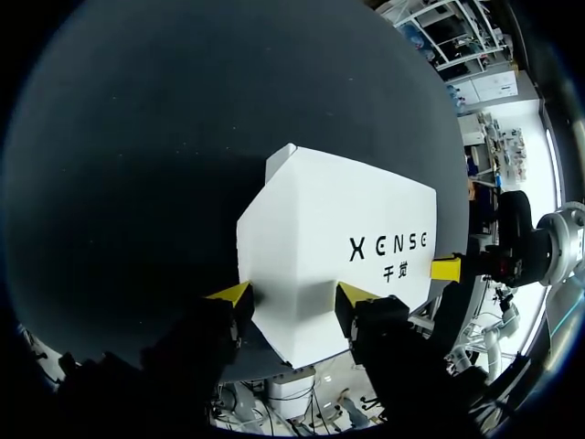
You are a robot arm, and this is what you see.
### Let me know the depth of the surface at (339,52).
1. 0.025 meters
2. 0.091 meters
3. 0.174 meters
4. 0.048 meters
3. 0.174 meters

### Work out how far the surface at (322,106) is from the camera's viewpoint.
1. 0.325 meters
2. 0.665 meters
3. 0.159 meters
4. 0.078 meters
3. 0.159 meters

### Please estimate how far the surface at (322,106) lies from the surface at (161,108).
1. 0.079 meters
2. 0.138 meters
2. 0.138 meters

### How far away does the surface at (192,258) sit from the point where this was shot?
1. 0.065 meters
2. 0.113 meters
2. 0.113 meters

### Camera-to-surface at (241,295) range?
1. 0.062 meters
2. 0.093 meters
2. 0.093 meters

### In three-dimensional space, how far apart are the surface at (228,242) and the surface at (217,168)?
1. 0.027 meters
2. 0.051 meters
2. 0.051 meters

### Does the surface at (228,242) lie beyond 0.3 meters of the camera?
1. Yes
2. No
2. No

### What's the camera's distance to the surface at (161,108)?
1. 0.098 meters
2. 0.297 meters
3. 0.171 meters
1. 0.098 meters

